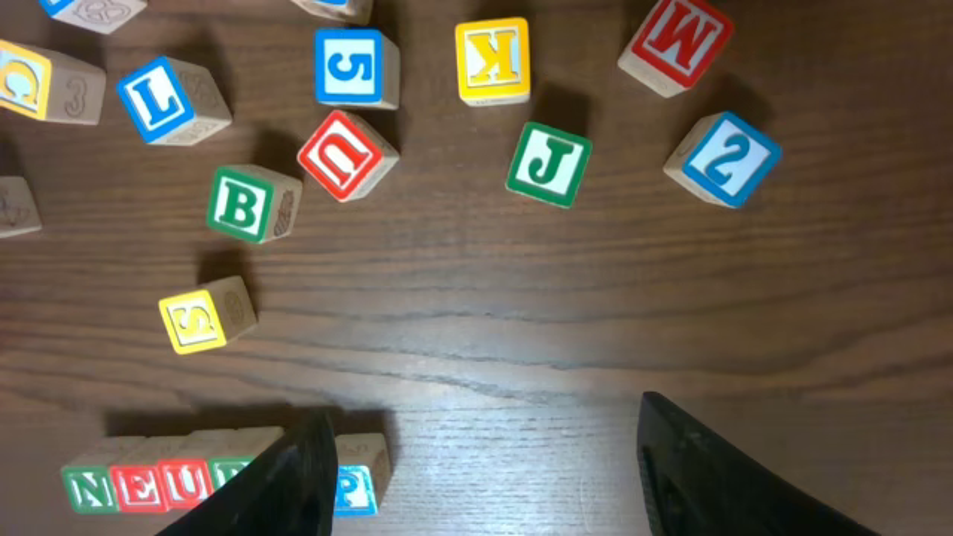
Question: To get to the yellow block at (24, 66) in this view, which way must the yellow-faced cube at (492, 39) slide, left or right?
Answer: left

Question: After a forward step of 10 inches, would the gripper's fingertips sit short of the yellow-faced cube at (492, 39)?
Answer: no

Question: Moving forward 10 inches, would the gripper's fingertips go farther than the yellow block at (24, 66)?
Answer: yes

